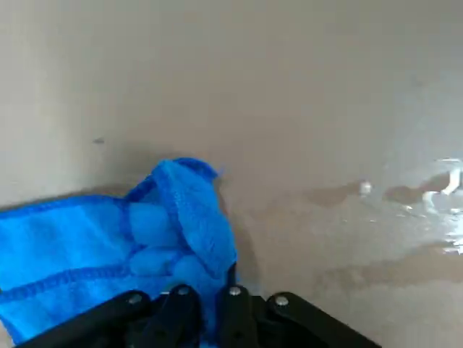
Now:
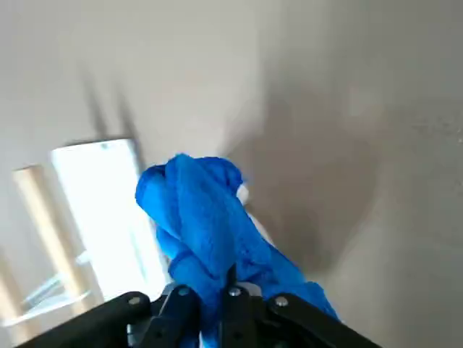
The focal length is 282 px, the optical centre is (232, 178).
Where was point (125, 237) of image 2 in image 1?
out of view
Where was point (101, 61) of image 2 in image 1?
out of view
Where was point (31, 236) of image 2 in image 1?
out of view
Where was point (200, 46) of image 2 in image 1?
out of view
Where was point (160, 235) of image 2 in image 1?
moved
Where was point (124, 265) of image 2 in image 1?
out of view
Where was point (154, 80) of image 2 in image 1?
out of view
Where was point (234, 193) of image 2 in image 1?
moved
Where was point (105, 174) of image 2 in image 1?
out of view
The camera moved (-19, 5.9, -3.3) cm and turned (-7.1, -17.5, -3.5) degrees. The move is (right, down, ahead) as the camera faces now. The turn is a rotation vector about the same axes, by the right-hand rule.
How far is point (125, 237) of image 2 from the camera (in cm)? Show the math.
Match in image 1: out of view, so can't triangulate
Depth ≈ 33.7 cm
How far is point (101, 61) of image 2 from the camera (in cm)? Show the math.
Match in image 1: out of view, so can't triangulate
Depth ≈ 27.8 cm
